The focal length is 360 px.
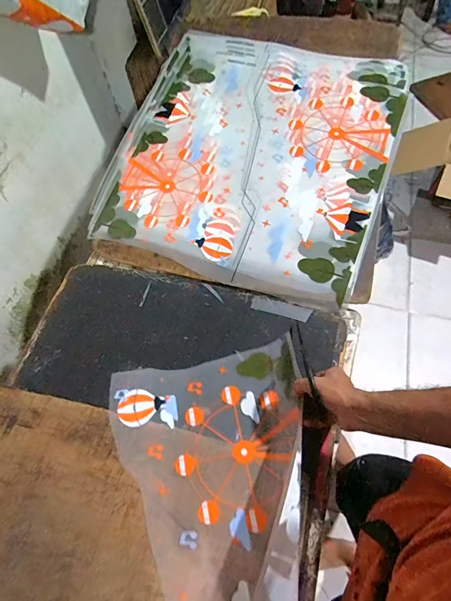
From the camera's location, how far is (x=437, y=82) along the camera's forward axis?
210.7 cm

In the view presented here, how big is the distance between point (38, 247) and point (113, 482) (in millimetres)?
871

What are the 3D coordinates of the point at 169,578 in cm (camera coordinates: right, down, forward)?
(-8.0, 40.0, 51.1)

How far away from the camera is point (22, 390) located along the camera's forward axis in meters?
0.661

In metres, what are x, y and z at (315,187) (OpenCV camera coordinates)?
(0.199, -0.249, 0.784)

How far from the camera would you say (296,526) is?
486 mm

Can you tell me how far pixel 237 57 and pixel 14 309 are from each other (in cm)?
98.5

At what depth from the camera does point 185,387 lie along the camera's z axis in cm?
64.7

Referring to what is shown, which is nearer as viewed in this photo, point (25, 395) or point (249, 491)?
point (249, 491)

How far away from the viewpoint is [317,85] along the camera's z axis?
2.923 ft

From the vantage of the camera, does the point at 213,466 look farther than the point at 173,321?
No

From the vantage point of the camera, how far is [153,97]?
936 mm

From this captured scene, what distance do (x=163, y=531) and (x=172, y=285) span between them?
438mm

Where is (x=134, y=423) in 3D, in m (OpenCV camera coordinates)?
(-0.158, 0.214, 0.620)

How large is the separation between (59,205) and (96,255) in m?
0.526

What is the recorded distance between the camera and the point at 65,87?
115.1 centimetres

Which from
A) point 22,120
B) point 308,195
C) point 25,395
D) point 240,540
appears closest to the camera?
point 240,540

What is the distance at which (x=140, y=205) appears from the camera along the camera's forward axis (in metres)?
0.828

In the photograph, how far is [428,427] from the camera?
1.427 ft

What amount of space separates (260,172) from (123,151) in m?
0.351

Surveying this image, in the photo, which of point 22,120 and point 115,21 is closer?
point 22,120

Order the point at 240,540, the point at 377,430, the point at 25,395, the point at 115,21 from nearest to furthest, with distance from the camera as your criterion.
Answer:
the point at 377,430 → the point at 240,540 → the point at 25,395 → the point at 115,21

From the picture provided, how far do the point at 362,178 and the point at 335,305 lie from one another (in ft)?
0.993
